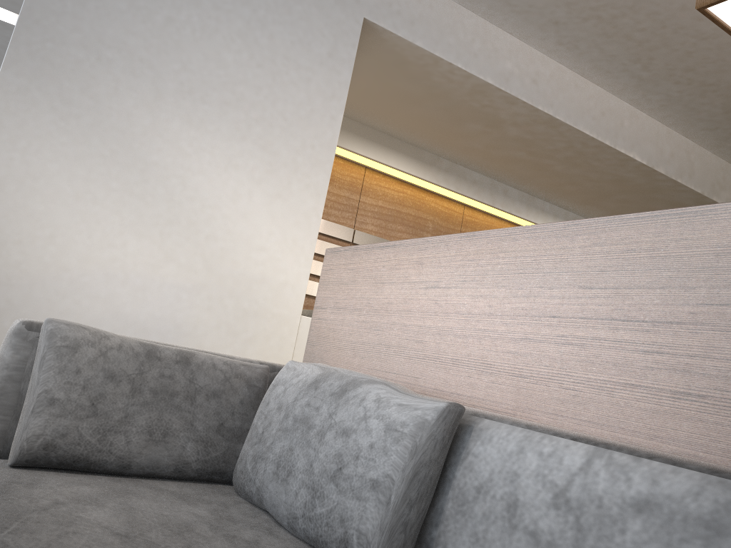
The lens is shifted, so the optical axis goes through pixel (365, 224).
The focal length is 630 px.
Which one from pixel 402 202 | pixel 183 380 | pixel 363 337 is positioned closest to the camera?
pixel 183 380

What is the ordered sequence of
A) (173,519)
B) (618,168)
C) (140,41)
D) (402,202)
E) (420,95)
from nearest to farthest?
(173,519), (140,41), (420,95), (618,168), (402,202)

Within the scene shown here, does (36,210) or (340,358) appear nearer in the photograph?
(340,358)

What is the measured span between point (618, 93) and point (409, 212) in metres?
1.57

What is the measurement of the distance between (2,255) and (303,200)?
1.10 metres

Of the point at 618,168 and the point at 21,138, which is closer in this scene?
the point at 21,138

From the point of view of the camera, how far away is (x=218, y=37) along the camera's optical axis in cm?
248

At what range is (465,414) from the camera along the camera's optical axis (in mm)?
1116

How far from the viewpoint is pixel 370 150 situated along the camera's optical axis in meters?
4.13

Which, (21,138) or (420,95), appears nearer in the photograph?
(21,138)

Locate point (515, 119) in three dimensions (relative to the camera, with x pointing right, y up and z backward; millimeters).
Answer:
(858, 599, -3605)

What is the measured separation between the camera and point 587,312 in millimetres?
1124

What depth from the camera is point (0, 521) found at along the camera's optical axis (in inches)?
37.1

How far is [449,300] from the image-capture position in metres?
1.45

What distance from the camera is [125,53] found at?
2.28 meters

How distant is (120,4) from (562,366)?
1.99m

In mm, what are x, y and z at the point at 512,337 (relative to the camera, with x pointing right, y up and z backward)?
(293, -226, -1259)

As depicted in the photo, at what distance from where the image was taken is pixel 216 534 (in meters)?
1.06

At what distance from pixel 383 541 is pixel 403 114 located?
10.2ft

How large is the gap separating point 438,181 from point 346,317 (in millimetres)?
2719

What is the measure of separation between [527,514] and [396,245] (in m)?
0.90

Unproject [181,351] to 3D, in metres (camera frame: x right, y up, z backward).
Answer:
(-0.44, -0.31, -1.52)

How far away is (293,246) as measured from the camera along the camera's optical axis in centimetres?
257
